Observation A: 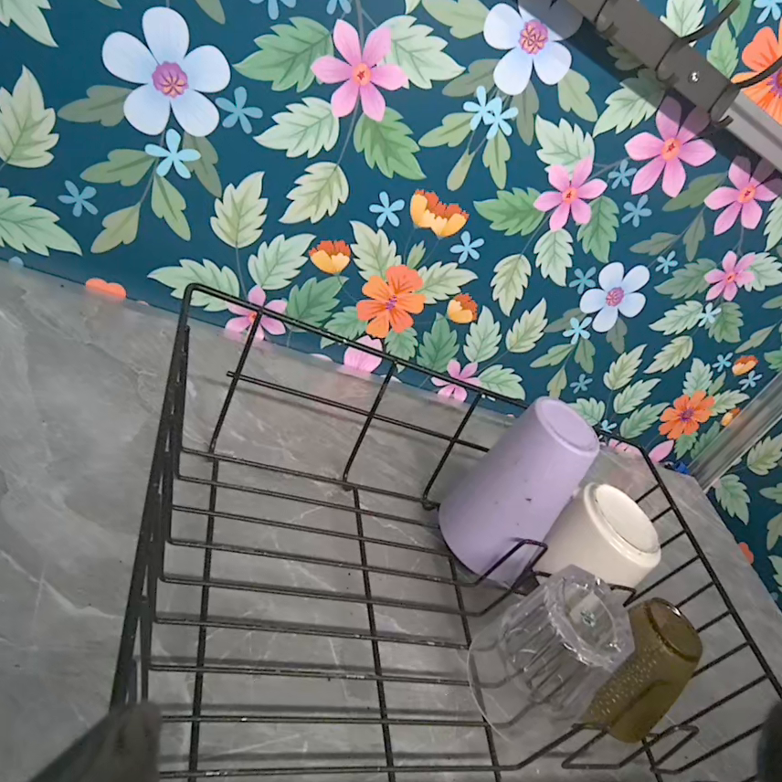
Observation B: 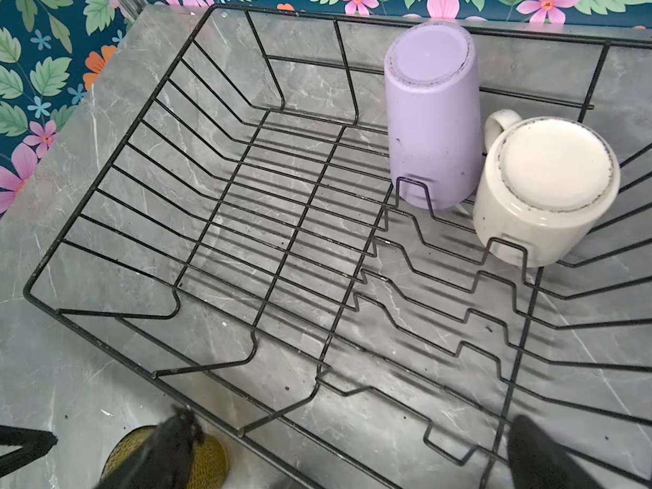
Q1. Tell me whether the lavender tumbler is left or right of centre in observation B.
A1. Right

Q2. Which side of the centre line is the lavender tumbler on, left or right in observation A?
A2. Right

